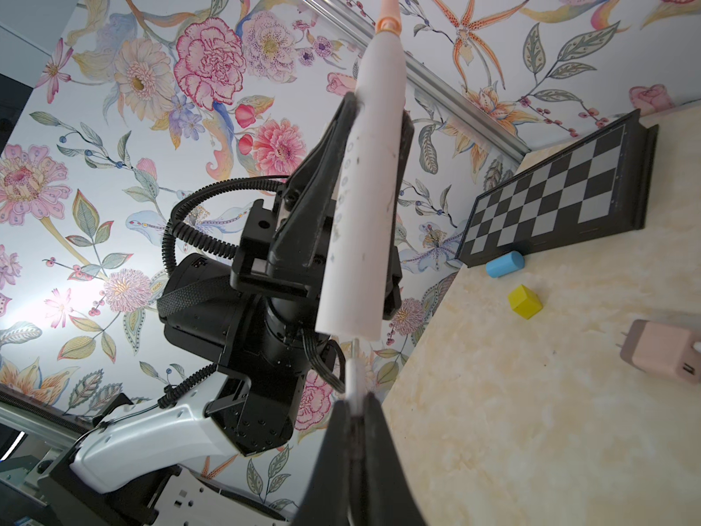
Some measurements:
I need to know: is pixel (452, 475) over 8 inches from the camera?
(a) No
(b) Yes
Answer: (b)
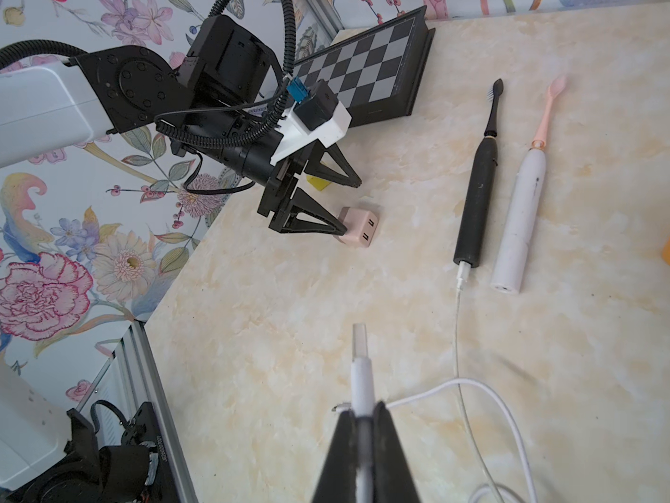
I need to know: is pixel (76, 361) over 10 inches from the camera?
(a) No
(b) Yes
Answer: (b)
